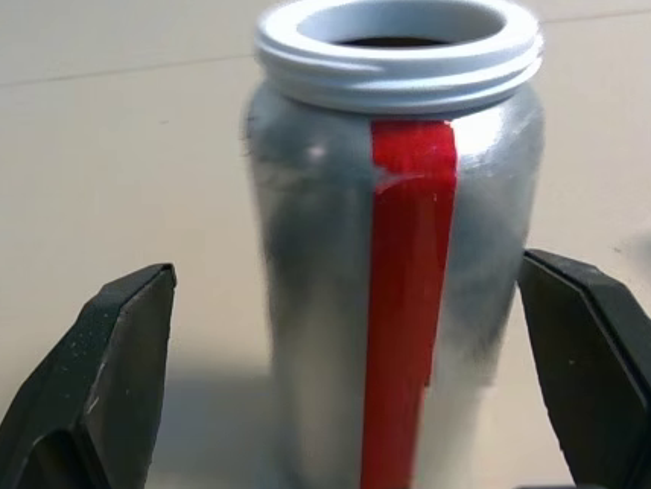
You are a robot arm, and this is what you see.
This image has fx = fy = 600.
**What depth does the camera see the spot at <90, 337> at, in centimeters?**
9.2 centimeters

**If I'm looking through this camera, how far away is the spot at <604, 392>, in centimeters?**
9.1 centimeters

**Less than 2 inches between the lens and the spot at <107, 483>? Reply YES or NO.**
NO

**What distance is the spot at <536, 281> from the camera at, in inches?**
4.5 inches

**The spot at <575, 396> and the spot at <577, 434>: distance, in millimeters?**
6 millimeters

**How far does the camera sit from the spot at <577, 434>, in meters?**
0.099 meters

